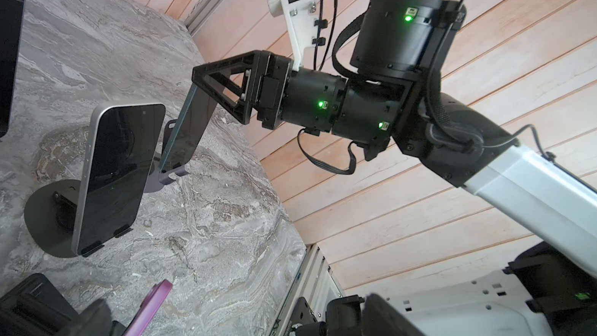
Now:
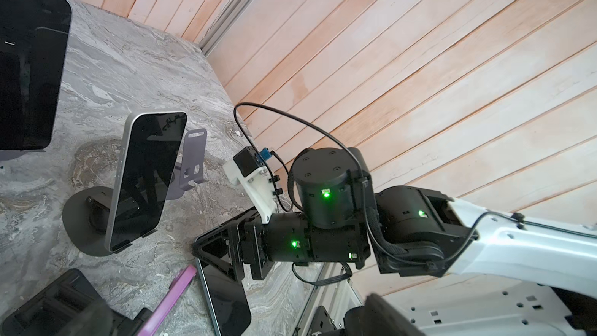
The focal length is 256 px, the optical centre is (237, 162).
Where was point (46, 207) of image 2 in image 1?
[5, 205]
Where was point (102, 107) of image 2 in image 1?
[73, 89]
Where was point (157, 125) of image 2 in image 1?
[131, 118]
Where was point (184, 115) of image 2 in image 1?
[162, 106]
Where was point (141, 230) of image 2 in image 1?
[114, 227]
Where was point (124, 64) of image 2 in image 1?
[99, 41]
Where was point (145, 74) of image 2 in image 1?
[123, 53]
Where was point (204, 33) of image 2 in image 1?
[190, 10]
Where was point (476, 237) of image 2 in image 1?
moved
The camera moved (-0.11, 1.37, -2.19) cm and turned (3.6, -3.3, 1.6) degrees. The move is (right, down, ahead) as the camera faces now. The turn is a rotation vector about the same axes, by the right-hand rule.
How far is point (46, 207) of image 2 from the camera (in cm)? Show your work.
Same point in image 1: (5, 205)
Lens distortion: small
Corrected for the turn = (5, 205) rotated by (-3.6, 3.3, -1.6) degrees = (29, 225)
Shift in y = 225 - 207 = 18 px
Pixels from centre = 225 - 162 = 63 px
Depth = (focal length * move down - pixels from centre * move ahead) / shift = (256 * 1.37 - 63 * (-2.19)) / 18 = (350.72 - (-137.97)) / 18 = 488.69 / 18 = 27.1 cm
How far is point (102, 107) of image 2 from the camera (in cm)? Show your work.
Same point in image 1: (73, 89)
Lens distortion: small
Corrected for the turn = (73, 89) rotated by (-3.6, 3.3, -1.6) degrees = (94, 112)
Shift in x = 94 - 102 = -8 px, too small to triangulate
Depth by eye: about 39.5 cm
